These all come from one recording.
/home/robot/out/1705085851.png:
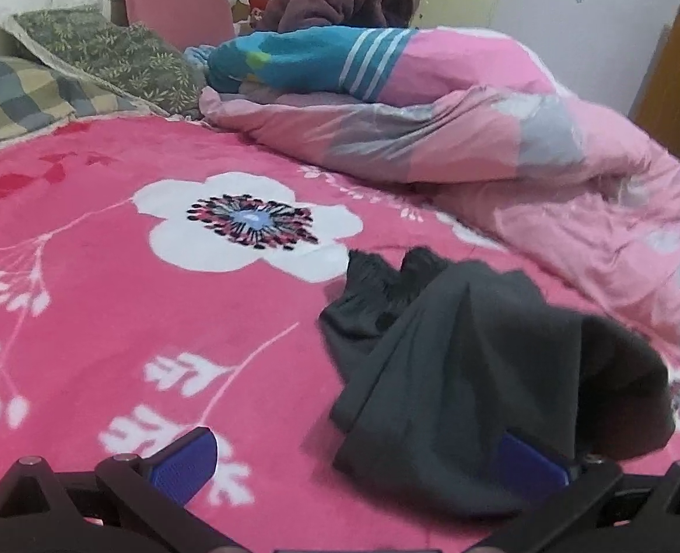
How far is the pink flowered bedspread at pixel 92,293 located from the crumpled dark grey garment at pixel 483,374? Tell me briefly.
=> About 24.8 cm apart.
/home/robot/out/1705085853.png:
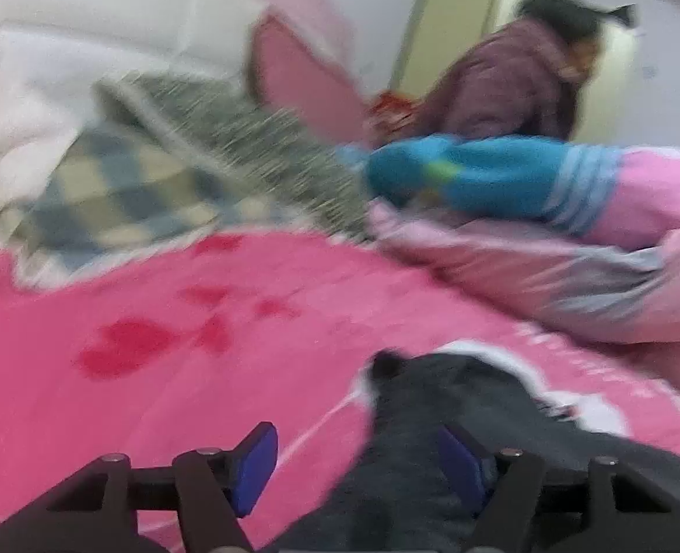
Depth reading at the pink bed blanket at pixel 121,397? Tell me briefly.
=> Roughly 19.4 cm from the viewpoint.
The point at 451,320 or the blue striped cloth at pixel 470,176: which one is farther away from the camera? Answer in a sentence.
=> The blue striped cloth at pixel 470,176 is the farther one.
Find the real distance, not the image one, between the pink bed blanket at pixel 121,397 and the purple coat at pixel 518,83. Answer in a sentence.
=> That's roughly 85.4 cm.
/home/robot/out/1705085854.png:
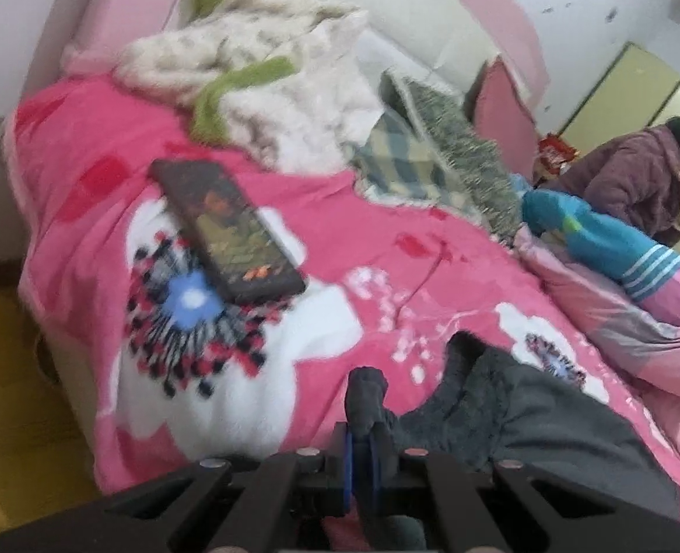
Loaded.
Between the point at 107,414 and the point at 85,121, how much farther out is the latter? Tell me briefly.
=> Around 10.1 cm deeper.
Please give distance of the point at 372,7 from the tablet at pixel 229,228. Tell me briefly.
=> approx 65.0 cm
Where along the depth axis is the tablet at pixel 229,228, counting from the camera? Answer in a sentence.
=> I'd say 32.8 cm.
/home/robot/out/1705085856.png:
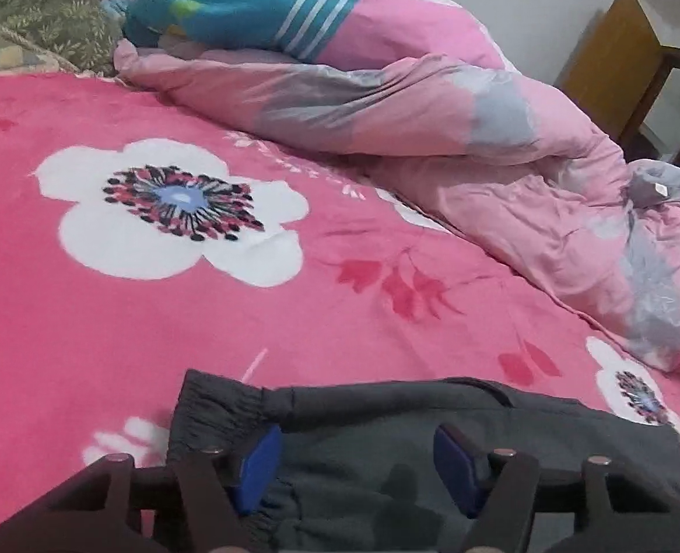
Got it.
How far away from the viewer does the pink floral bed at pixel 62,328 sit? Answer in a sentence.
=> It's 17.6 cm away.
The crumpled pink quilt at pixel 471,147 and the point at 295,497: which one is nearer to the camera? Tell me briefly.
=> Closer: the point at 295,497
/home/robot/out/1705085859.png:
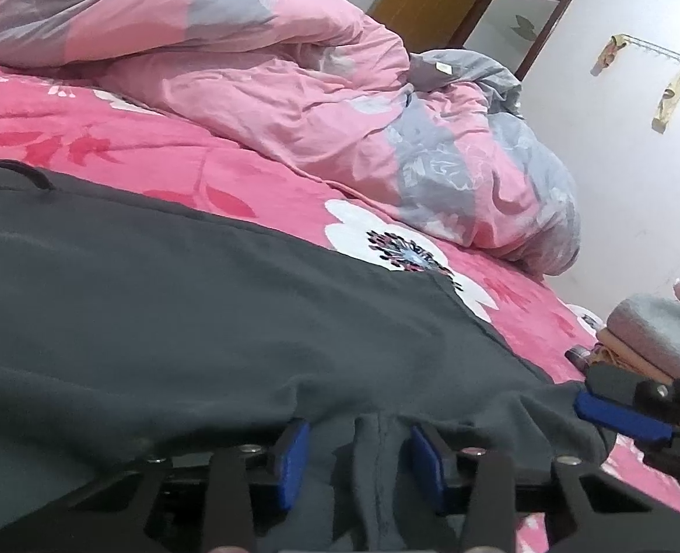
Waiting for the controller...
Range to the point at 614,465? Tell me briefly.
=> About 26.5 cm.
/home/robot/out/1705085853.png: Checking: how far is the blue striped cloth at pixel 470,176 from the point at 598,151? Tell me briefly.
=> Straight line: 20.3 cm.
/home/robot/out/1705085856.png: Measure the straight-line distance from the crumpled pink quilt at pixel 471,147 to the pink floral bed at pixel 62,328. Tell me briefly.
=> Somewhere around 60.2 cm.
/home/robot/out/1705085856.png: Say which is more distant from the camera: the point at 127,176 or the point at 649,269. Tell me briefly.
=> The point at 649,269, by depth.
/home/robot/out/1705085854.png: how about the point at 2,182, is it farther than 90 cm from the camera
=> No
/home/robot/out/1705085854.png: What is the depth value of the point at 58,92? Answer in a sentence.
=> That's 41.6 cm.
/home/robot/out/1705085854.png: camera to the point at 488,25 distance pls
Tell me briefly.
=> 99.4 cm or so.
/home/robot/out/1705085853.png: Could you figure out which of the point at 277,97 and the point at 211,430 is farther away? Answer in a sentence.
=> The point at 277,97 is more distant.
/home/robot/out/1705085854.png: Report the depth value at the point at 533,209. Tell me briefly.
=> 102.6 cm.
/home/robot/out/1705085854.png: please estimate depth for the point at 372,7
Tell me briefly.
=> Roughly 72.8 cm from the viewpoint.
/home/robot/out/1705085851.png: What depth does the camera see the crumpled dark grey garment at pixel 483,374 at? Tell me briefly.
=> Depth: 19.8 cm.
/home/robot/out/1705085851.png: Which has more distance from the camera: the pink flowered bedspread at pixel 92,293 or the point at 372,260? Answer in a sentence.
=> The point at 372,260 is the more distant one.
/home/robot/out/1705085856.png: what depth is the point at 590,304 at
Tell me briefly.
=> Depth: 60.6 cm.
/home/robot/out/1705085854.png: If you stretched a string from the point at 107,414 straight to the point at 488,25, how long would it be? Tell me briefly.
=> About 121.3 cm apart.
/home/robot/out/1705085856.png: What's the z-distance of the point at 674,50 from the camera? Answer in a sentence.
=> It's about 201.6 cm away.
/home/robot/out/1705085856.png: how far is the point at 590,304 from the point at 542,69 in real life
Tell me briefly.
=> Straight line: 238.5 cm.
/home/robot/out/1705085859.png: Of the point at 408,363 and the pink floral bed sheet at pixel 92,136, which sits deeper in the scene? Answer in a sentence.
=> The pink floral bed sheet at pixel 92,136, it's more distant.
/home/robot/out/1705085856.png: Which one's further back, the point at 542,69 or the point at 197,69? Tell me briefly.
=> Farther: the point at 542,69
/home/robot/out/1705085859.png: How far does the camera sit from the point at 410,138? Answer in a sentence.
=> The point at 410,138 sits about 70.4 cm away.
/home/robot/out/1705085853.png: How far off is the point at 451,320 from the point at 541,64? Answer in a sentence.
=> I'd say 65.0 cm.
